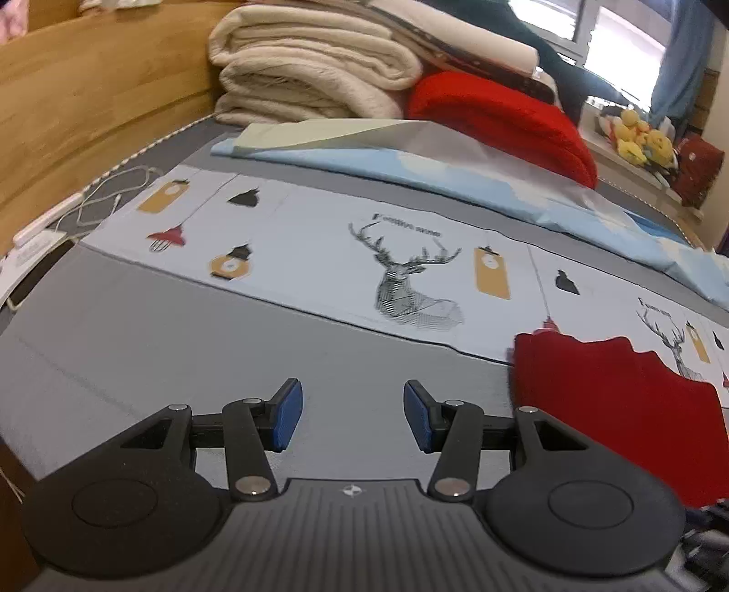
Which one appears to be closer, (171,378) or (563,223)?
(171,378)

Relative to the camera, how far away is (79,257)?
41.4cm

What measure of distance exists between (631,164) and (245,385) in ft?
5.345

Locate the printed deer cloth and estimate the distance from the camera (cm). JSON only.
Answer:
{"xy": [410, 283], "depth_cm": 47.4}

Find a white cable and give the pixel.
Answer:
[110,201]

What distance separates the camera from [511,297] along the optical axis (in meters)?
0.484

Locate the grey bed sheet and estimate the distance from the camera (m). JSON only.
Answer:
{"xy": [160, 346], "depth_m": 0.343}

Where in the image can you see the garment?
[606, 401]

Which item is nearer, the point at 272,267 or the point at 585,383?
the point at 585,383

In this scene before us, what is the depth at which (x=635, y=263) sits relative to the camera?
652mm

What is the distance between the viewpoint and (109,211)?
50.3cm

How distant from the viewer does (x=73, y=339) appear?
321 millimetres

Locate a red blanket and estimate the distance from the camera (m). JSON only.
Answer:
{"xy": [501, 123], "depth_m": 0.683}

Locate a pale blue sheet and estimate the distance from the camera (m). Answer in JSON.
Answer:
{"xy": [456, 173], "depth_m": 0.725}

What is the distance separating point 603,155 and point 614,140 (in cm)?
26.5

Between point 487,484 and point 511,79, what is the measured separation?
92.2 cm

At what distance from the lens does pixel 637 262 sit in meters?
0.654

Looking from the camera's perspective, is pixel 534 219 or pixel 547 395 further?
pixel 534 219

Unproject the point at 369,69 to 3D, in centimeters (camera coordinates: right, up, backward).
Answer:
(3.5, 59.4, -71.3)

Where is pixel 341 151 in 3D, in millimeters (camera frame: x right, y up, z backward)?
(-33, 341, -708)

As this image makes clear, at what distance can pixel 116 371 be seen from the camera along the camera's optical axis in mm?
309

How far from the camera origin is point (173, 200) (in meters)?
0.547

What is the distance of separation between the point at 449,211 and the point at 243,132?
53.1cm
